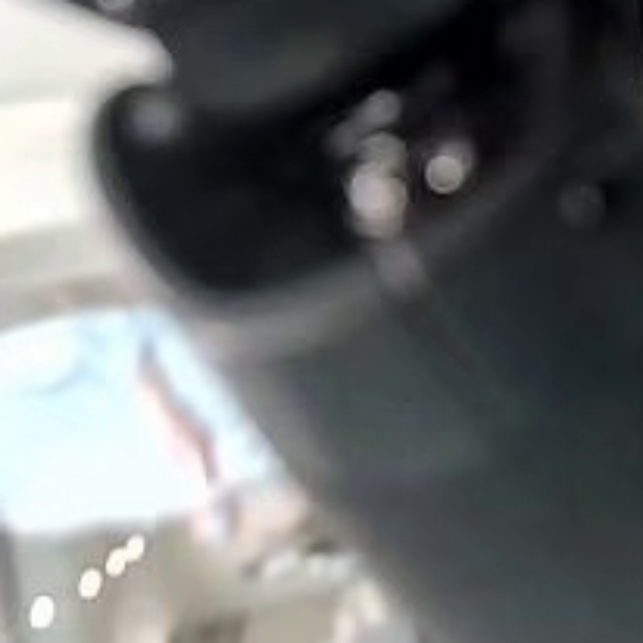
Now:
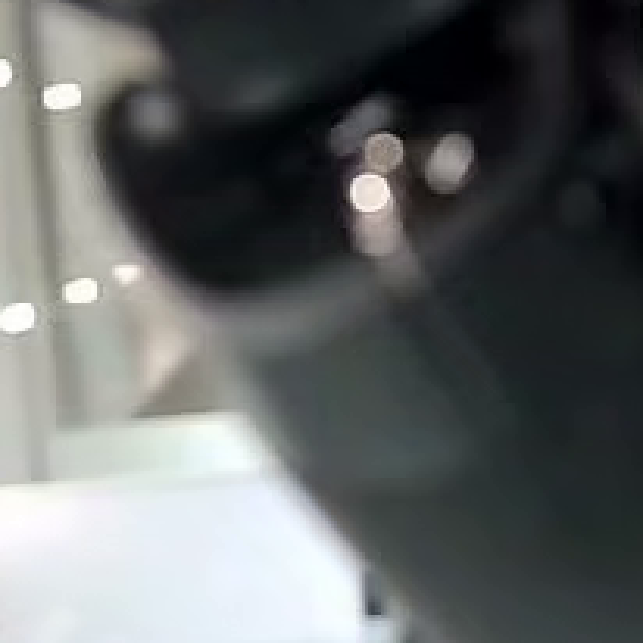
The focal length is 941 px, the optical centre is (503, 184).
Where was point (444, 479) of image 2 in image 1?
on the gripper
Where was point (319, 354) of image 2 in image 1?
on the gripper
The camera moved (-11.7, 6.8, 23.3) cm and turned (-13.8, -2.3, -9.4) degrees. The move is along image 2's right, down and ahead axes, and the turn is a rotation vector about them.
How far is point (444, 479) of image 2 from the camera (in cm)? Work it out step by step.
In image 1: it moves with the camera, so can't triangulate
Estimated depth ≈ 7.1 cm
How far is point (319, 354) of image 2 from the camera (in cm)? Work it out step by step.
In image 1: it moves with the camera, so can't triangulate
Estimated depth ≈ 6.5 cm
